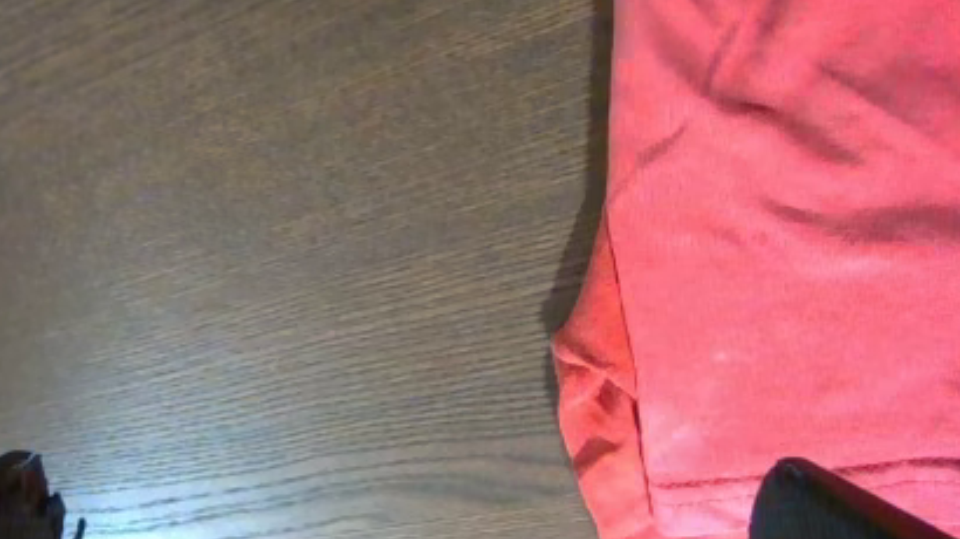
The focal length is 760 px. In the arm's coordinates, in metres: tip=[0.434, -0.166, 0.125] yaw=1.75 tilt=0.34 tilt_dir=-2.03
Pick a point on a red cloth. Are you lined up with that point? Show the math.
Red cloth: at (869, 303)
Where the gripper would land: (529, 236)
Error right in the image: about 0.087 m
Error up in the image: about -0.010 m
Image right, in the arm's axes = (cos(yaw), sin(yaw)) = (cos(1.75), sin(1.75)) = (-0.178, 0.984)
Image up, in the arm's axes = (-sin(yaw), cos(yaw)) = (-0.984, -0.178)
Move = error right * image right + error up * image up = 0.087 * (-0.178, 0.984) + (-0.010) * (-0.984, -0.178) = (-0.006, 0.087) m
New position = tip + move = (0.434, -0.166) + (-0.006, 0.087) = (0.428, -0.079) m
Length of the move = sqrt((-0.006)^2 + 0.087^2) = 0.087 m
Lined up (within 0.02 m)? 0.087 >= 0.02, so no
